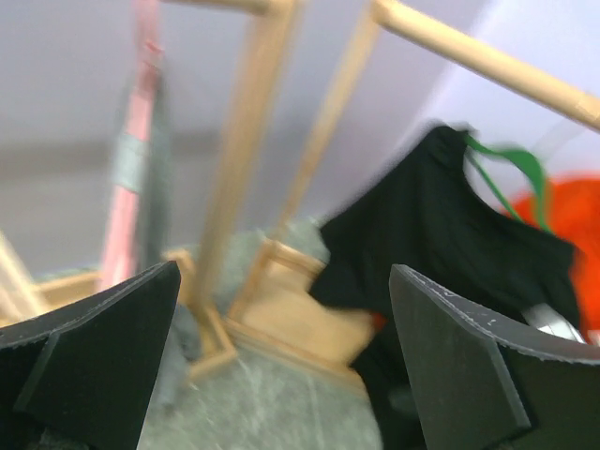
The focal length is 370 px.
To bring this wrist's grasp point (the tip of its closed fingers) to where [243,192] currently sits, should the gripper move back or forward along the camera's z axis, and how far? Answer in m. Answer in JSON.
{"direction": "forward", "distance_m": 0.297}

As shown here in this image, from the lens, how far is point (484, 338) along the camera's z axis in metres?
0.075

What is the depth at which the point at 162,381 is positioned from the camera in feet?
1.699

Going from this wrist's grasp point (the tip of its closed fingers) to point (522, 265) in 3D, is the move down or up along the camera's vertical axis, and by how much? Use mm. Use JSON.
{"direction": "down", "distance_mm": 31}

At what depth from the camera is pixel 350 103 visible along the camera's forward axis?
749 millimetres

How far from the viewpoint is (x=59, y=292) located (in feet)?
1.978

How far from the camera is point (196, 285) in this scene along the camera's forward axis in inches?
24.55

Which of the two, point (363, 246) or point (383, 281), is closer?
point (383, 281)

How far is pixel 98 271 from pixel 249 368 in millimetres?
319

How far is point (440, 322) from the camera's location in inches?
3.86

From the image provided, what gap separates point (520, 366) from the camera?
0.203ft

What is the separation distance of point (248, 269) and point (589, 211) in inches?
24.89

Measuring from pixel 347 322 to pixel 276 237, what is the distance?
295 mm

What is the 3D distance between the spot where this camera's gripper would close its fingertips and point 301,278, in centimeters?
68.9

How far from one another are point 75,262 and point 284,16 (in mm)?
603

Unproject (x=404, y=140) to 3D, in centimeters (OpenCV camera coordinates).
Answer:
(27.5, -22.6, 95.1)

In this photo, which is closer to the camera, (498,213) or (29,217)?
(498,213)

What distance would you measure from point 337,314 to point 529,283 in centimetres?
41.8

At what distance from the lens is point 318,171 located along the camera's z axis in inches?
33.98

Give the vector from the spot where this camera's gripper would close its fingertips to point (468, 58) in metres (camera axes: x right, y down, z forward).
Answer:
(0.190, -0.201, 0.245)

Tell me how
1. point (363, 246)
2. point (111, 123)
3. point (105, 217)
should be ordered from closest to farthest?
point (111, 123), point (105, 217), point (363, 246)

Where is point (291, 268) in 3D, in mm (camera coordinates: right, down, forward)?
(-17, 94, 836)

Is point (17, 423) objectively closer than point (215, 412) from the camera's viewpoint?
Yes

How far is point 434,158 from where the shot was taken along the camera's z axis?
59.1 cm

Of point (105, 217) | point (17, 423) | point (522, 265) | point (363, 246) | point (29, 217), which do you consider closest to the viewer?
point (17, 423)

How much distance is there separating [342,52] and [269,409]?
0.634 metres

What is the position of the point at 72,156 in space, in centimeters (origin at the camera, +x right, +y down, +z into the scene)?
(-33.1, -10.4, 53.1)
